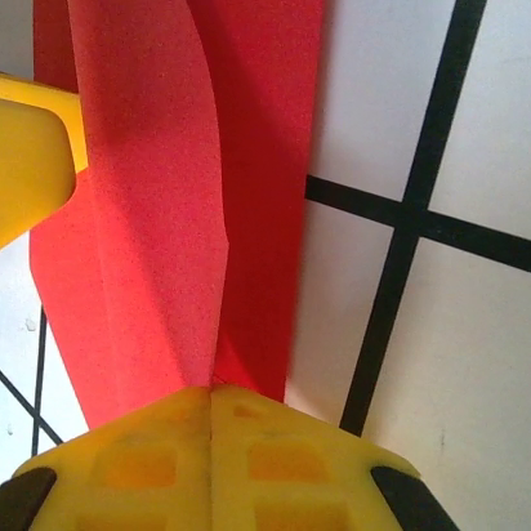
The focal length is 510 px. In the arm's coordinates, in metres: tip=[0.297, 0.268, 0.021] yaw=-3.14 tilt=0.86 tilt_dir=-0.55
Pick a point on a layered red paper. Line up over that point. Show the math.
Layered red paper: at (186, 16)
Spot straight below the gripper: (246, 398)
Gap right in the picture ≈ -0.008 m
Gap up in the picture ≈ 0.075 m
Picture right, in the arm's axes = (cos(yaw), sin(yaw)) = (cos(-3.14), sin(-3.14)) = (-1.000, -0.002)
Picture up, in the arm's axes = (-sin(yaw), cos(yaw)) = (0.002, -1.000)
Move = gap right · picture right + gap up · picture up = -0.008 · (-1.000, -0.002) + 0.075 · (0.002, -1.000) = (0.008, -0.075) m
Target = tip + move = (0.297, 0.268) + (0.008, -0.075) = (0.305, 0.193) m
Distance to move = √(0.008² + (-0.075)²) = 0.075 m
Lined up before moving (within 0.02 m)? 0.075 ≥ 0.02, so no
